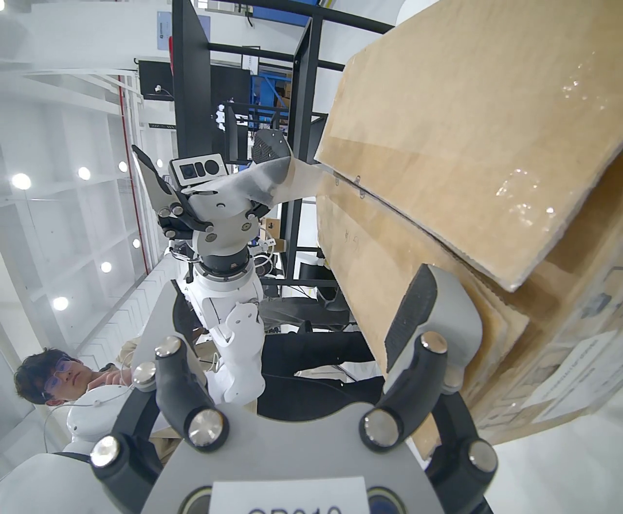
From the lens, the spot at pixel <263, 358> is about 89.2 cm away.
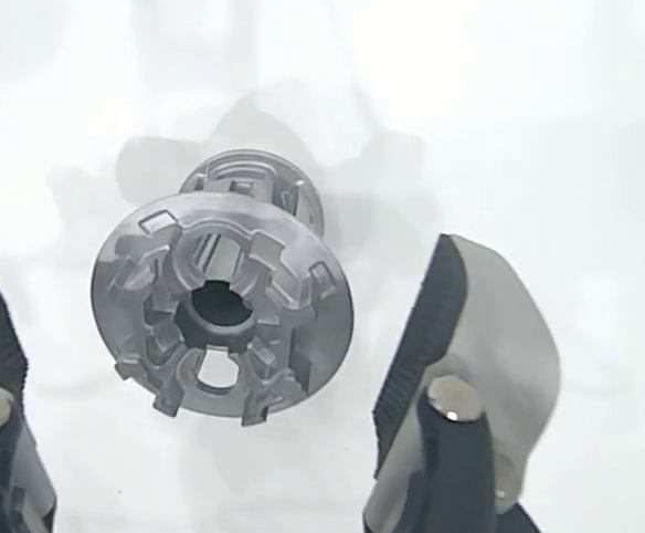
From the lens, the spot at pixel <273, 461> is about 21.1 cm away.
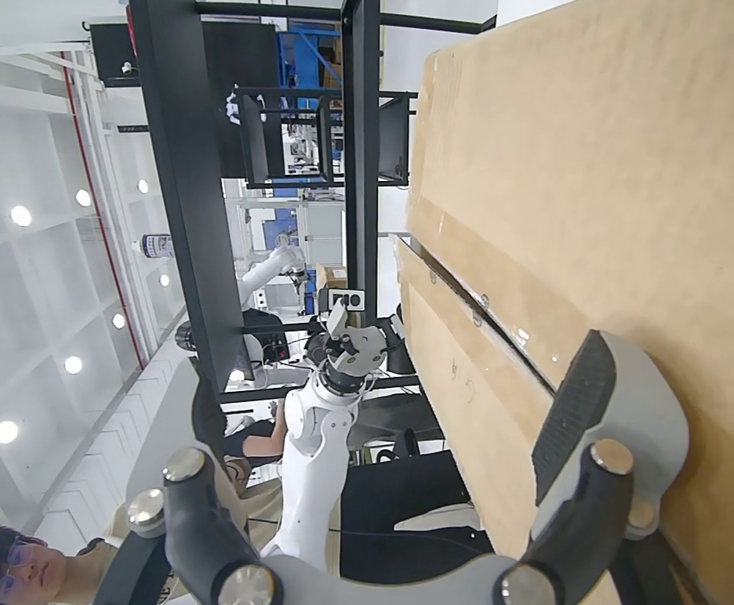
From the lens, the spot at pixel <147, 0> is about 55.4 cm away.
